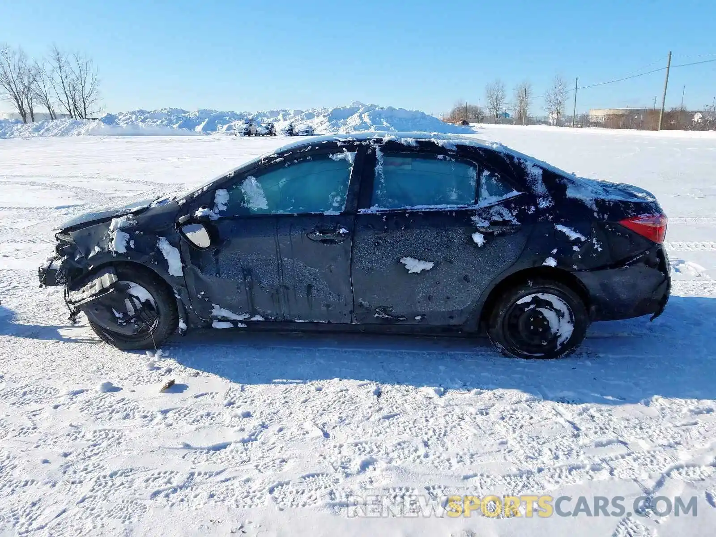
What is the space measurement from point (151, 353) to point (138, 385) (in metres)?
0.48

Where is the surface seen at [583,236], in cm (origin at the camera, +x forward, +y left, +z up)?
(334, -157, 22)

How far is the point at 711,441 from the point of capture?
2652 mm

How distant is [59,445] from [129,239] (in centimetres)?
151

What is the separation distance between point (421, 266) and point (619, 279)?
139cm

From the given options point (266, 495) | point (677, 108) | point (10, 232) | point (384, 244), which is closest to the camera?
point (266, 495)

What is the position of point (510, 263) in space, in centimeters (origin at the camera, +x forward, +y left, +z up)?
(337, -107, 3)

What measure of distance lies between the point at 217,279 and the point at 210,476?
4.98ft

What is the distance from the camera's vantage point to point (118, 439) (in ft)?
9.00

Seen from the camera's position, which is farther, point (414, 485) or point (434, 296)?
point (434, 296)

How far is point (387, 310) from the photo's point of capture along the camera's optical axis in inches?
139

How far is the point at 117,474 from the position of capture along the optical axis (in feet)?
8.11

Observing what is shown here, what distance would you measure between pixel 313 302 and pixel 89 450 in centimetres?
164

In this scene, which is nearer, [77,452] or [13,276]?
[77,452]

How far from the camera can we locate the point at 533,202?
3393mm

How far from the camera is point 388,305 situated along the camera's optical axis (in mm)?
3506

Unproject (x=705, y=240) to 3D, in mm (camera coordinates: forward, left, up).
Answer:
(6504, -4694, 384)

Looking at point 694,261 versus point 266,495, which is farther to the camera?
point 694,261

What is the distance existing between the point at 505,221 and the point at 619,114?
266 feet

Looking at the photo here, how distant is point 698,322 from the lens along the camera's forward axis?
405 cm

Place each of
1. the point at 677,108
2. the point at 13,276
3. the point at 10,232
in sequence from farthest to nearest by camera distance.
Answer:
the point at 677,108 → the point at 10,232 → the point at 13,276

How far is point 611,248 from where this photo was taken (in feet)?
11.0

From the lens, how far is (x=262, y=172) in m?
3.58
